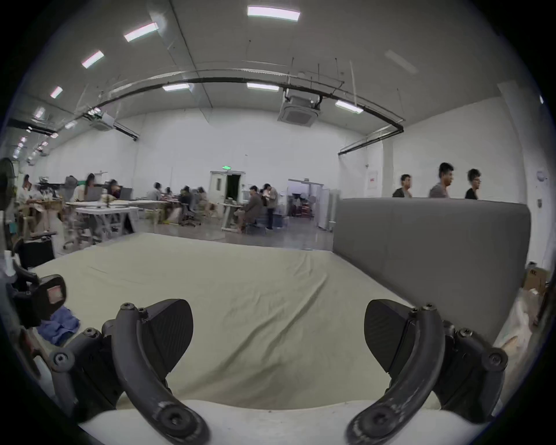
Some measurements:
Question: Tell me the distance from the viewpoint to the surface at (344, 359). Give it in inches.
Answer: Close to 12.8 inches.

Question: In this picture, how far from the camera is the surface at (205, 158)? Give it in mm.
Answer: Close to 6605 millimeters.

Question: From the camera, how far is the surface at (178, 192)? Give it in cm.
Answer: The depth is 660.5 centimeters.

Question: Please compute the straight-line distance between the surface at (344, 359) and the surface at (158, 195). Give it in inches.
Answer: Around 210.7 inches.

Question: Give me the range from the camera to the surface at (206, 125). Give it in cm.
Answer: Its depth is about 635.4 centimeters.

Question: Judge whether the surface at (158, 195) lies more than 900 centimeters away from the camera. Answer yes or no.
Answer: no

